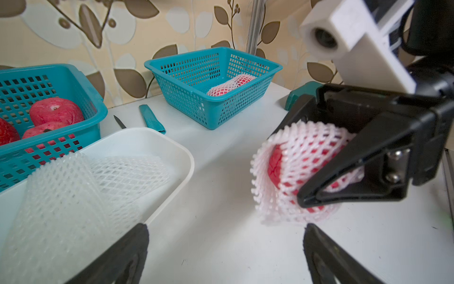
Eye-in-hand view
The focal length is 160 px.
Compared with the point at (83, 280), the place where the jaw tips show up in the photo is higher.
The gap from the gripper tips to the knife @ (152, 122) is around 0.34 m.
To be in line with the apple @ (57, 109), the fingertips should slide 0.31 m left.
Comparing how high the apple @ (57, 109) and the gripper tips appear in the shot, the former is higher.
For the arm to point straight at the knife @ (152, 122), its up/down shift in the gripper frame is 0.04 m down.
